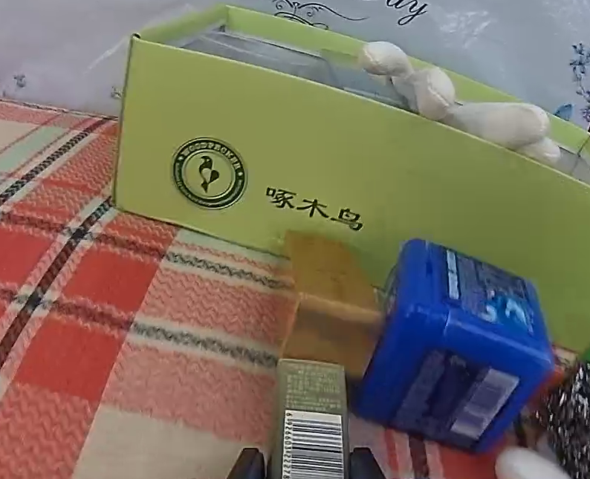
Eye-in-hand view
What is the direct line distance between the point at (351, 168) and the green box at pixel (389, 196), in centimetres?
About 2.1 centimetres.
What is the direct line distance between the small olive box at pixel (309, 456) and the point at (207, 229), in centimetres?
About 15.5 centimetres.
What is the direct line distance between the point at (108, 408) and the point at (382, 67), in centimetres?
About 17.1 centimetres.
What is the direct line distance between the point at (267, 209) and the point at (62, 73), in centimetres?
About 24.6 centimetres.
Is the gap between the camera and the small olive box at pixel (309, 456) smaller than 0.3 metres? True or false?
True.
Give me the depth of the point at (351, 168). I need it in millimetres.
About 240 millimetres.
